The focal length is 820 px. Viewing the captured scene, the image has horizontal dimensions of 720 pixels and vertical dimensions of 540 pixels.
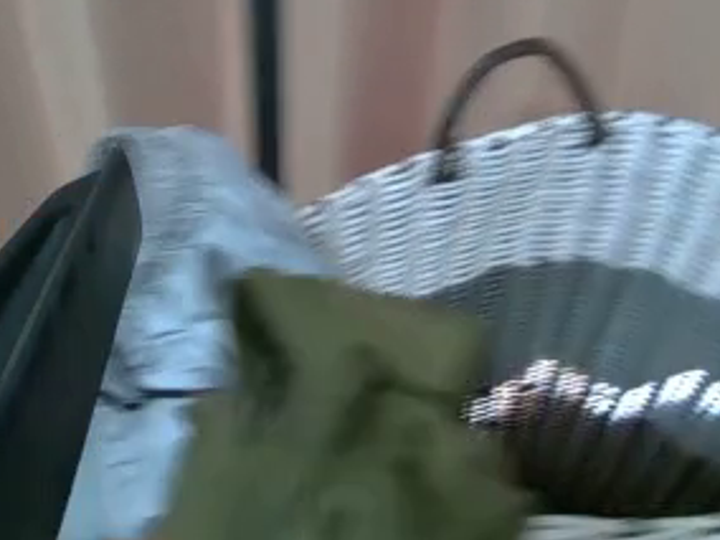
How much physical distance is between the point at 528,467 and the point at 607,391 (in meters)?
0.109

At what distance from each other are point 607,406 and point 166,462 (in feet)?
1.482

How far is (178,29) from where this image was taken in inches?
27.65

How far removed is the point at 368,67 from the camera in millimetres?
734

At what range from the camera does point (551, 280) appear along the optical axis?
0.690m

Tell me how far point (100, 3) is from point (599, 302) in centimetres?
49.8

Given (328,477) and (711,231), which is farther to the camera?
(711,231)

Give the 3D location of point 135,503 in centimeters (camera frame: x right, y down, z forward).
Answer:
(-11.9, 12.4, 44.7)

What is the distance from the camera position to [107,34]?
0.707 meters

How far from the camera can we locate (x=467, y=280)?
0.648 meters

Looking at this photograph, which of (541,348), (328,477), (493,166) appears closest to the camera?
(328,477)

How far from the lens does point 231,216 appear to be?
1.381 feet

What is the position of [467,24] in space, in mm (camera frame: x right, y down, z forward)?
(95, -216, 709)

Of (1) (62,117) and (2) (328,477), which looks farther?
(1) (62,117)

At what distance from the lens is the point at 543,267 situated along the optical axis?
0.680 m

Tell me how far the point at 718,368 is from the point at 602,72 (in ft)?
0.937

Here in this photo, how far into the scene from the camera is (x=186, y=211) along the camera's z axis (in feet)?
1.341

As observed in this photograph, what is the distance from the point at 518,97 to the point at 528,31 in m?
0.102

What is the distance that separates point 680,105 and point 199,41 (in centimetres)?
45.2

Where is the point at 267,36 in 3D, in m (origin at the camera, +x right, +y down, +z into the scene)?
(-0.065, -0.166, 0.580)

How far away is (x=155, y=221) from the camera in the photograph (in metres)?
0.401

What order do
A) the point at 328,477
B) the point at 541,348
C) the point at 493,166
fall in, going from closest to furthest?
1. the point at 328,477
2. the point at 493,166
3. the point at 541,348

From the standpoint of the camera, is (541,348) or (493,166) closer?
(493,166)
